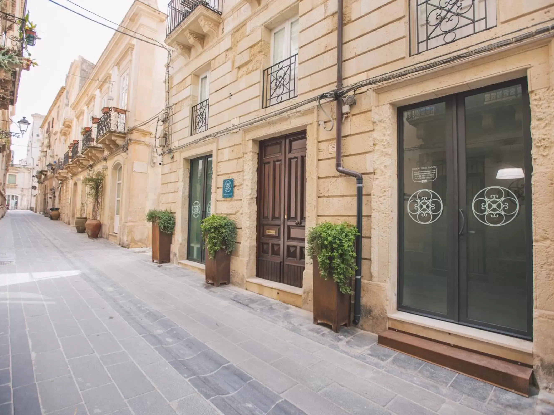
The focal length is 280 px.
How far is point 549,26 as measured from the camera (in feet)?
8.38

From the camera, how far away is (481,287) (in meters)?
3.08

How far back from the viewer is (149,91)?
38.7 ft

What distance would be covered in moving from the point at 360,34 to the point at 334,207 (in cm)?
251

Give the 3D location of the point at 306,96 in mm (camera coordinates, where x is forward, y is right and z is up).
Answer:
(4737, 496, 1859)

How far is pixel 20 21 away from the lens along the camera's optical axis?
709 cm

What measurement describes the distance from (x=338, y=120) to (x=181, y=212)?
5.27 meters

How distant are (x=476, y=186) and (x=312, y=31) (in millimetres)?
3547

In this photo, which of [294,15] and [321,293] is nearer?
[321,293]

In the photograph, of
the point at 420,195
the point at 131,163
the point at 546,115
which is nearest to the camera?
the point at 546,115

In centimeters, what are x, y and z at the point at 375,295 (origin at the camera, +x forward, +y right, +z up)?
(363, 127, -114)

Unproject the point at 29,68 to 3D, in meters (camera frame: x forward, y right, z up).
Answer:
(7.62, -6.45, 3.62)

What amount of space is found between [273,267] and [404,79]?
3766mm

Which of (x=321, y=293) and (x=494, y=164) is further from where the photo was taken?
(x=321, y=293)

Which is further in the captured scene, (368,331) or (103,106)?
(103,106)

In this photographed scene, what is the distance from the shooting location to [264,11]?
569 cm

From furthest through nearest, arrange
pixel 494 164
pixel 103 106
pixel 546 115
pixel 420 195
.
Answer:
pixel 103 106, pixel 420 195, pixel 494 164, pixel 546 115

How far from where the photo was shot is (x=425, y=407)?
87.7 inches

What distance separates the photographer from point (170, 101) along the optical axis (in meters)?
8.67

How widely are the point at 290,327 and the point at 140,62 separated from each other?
12.1 meters

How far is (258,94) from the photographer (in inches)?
224

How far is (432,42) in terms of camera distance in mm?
3541

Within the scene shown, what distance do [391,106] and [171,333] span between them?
4065 millimetres
